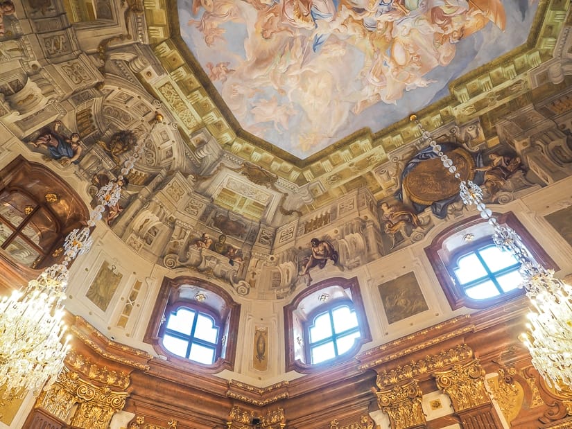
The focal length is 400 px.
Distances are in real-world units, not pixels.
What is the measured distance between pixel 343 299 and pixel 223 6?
875 cm

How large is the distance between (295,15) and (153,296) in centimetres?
862

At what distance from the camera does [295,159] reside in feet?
43.7

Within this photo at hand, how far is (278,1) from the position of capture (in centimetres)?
1098

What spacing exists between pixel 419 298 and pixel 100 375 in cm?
706

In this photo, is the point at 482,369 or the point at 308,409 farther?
the point at 308,409

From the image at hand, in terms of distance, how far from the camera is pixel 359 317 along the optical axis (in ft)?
32.7

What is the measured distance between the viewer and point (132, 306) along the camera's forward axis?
980cm

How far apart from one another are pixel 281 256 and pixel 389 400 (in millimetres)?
5879

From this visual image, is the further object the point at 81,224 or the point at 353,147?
the point at 353,147

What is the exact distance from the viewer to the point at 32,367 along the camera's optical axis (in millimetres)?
5625

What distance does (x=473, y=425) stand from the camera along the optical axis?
22.3 feet

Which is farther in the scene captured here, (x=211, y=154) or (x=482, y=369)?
(x=211, y=154)

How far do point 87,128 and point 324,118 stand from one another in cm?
691

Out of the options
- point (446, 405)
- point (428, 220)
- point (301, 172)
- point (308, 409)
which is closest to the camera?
point (446, 405)

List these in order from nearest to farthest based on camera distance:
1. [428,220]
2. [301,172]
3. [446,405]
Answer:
[446,405]
[428,220]
[301,172]

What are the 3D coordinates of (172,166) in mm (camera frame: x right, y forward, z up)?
(-3439, 12070, 1447)

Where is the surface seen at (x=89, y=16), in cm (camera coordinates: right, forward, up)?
(-476, 966, 480)

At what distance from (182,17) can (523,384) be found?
1150 centimetres

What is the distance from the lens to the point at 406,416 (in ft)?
24.6

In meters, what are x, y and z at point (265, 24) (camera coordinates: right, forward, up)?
(-0.59, 11.33, 5.39)

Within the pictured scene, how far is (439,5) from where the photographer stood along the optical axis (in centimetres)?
1088

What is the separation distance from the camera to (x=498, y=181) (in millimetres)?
10703
